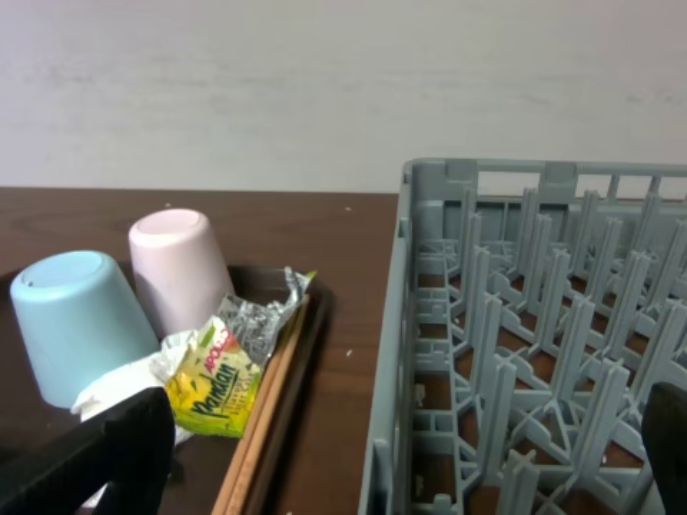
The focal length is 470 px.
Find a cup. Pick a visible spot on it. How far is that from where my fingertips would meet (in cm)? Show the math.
Where the fingertips would meet: at (407, 426), depth ≈ 9.5 cm
Cup: at (86, 329), depth ≈ 27.7 cm
Ahead = object depth - fingertip depth = 27.7 - 9.5 = 18.2 cm
Right of the fingertips ≈ -19.3 cm
Down from the fingertips ≈ 1.0 cm
Distance = sqrt(ahead^2 + right^2 + down^2) = sqrt(18.2^2 + (-19.3)^2 + 1.0^2) = 26.5 cm
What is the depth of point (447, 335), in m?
0.351
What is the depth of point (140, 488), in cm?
8.5
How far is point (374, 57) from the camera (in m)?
0.533
